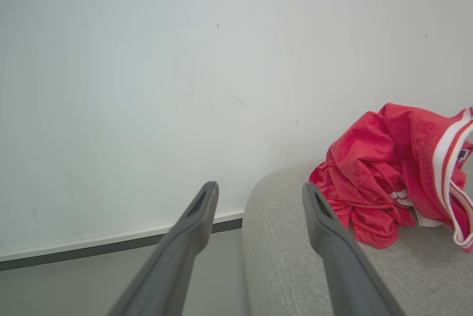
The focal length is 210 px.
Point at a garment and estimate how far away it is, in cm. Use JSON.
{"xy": [388, 171], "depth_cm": 20.0}
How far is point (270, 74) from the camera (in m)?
0.527
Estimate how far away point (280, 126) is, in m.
0.599
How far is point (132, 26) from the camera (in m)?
0.431
